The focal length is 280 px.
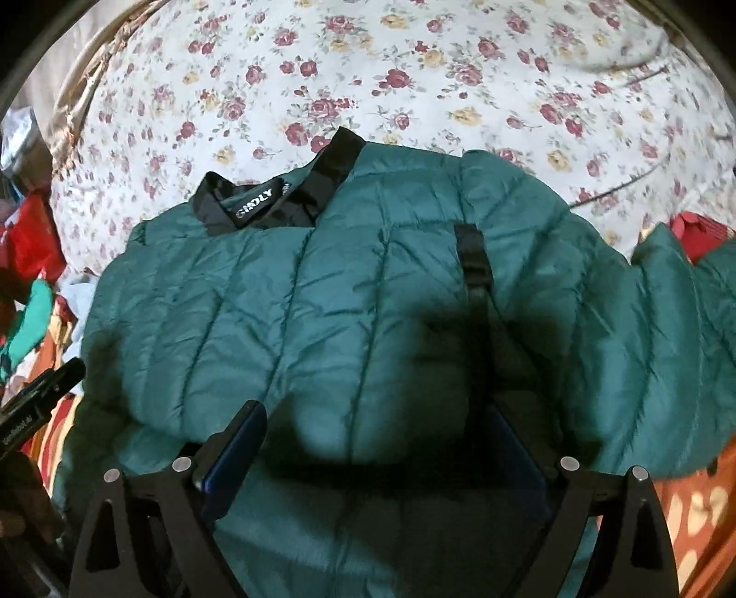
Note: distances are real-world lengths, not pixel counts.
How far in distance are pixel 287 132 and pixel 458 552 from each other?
1.121 ft

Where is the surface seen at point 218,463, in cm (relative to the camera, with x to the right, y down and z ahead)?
(-4.6, 4.2, 7.0)

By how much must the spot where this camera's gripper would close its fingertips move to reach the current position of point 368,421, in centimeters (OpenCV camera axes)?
(-0.2, 0.3, -1.6)

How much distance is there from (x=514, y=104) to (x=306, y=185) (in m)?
0.219

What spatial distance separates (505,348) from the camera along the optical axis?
127 millimetres

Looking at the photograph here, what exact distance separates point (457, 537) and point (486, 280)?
12.1 centimetres

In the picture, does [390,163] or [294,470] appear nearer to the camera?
[294,470]

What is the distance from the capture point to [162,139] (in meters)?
0.240

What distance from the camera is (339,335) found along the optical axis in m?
0.138

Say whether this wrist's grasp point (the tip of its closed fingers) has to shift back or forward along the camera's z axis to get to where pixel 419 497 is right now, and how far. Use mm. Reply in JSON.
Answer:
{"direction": "back", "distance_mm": 24}

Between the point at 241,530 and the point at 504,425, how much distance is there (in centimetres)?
12.9

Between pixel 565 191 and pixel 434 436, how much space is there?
24.9 cm

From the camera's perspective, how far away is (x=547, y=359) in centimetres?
11.5

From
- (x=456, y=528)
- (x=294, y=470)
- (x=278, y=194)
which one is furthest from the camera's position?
(x=278, y=194)

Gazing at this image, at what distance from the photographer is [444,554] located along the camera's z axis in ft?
0.283

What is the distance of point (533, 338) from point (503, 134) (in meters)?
0.203

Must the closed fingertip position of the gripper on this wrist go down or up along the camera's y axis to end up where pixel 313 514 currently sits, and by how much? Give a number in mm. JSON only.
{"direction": "down", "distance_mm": 49}

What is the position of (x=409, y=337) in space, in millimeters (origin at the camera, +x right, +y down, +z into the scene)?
(18, 6, 130)

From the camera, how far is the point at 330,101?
0.698ft

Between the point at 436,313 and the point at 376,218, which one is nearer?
the point at 436,313

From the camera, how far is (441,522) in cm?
9.6

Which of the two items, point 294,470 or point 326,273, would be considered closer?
point 294,470

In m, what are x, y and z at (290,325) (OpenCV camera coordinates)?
(-0.043, 0.000, 0.148)

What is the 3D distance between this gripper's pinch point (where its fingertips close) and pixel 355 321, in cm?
4.1

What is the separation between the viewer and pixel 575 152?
184 mm

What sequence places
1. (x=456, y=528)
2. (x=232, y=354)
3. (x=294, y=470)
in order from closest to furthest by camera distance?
(x=456, y=528) < (x=294, y=470) < (x=232, y=354)

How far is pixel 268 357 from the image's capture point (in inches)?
5.62
